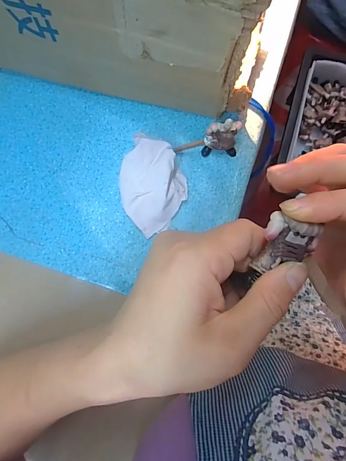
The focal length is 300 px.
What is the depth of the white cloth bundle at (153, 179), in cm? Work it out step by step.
Endpoints: (147, 136), (147, 238)
Physical size ≈ 11.0 cm
Size in the image = 238 − 136 = 102 px
Depth = focal length × physical size ÷ size in the image = 300 × 11.0 ÷ 102 = 32.4 cm
